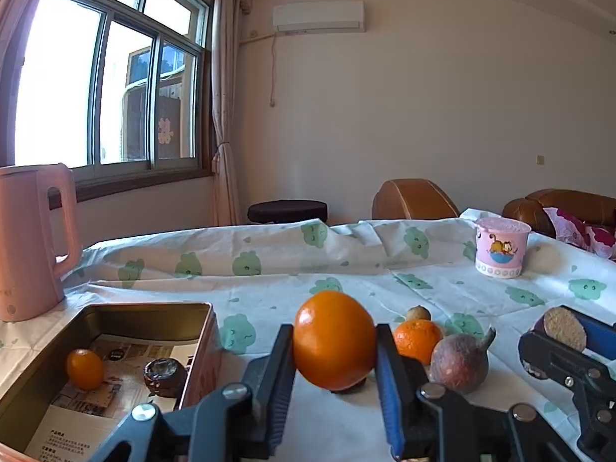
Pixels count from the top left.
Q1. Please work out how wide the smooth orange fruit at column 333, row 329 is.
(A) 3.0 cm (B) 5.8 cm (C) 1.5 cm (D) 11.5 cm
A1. A

